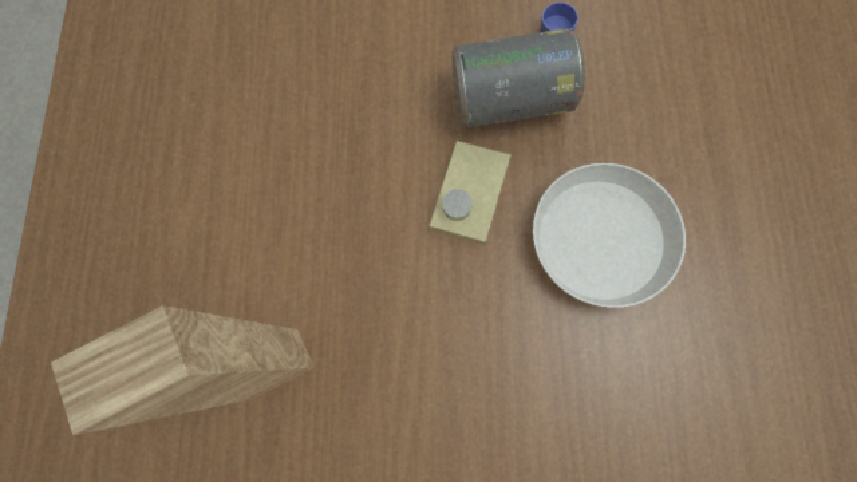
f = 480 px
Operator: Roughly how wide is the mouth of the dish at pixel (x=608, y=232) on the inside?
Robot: 12.8 cm
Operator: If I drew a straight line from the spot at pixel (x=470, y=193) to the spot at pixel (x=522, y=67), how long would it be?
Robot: 11.9 cm
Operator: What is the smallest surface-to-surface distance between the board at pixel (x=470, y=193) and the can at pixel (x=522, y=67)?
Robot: 1.4 cm
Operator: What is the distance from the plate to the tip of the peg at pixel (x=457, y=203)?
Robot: 1.2 cm
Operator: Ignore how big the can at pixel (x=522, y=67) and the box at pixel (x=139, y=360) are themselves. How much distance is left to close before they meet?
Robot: 24.3 cm
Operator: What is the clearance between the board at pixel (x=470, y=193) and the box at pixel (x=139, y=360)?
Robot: 15.4 cm
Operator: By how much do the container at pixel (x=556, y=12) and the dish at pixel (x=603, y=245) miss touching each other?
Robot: 14.3 cm
